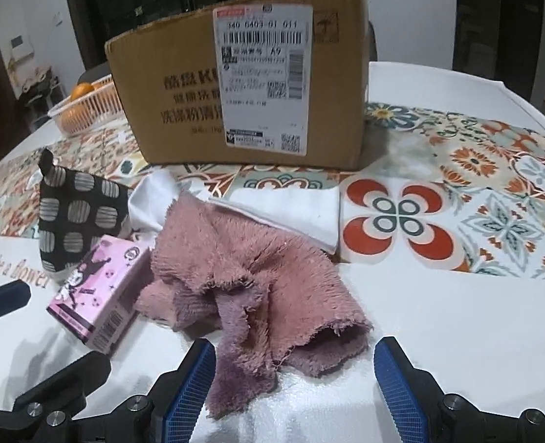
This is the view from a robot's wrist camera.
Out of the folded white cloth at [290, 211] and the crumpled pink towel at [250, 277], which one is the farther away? The folded white cloth.
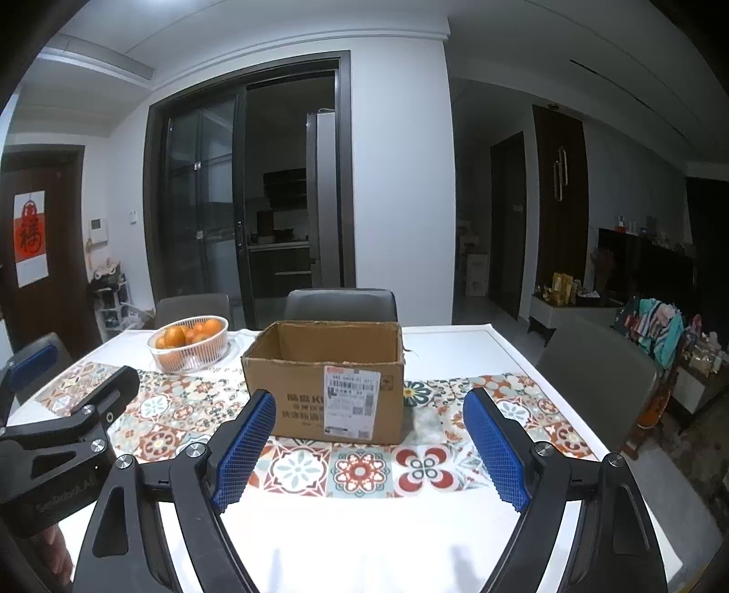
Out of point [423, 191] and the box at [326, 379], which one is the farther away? Point [423, 191].
